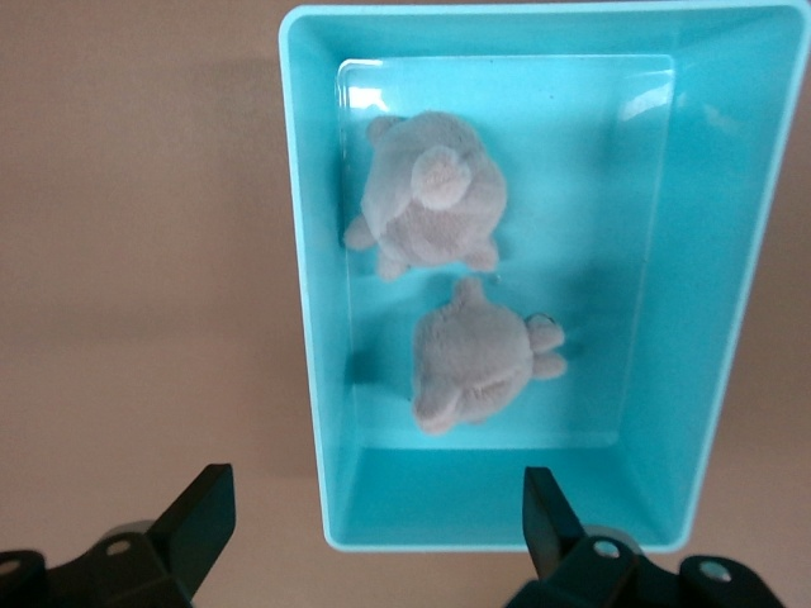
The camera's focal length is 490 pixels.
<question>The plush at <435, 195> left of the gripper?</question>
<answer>no</answer>
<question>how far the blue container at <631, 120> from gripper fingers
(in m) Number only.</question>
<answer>0.295</answer>
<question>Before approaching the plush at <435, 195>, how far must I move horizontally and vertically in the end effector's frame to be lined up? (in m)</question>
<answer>right 0.023, up 0.112</answer>
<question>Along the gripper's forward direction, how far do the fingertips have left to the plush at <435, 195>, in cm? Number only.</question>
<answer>9.5</answer>
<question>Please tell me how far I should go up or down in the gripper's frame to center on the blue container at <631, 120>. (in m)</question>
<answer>up 0.173</answer>
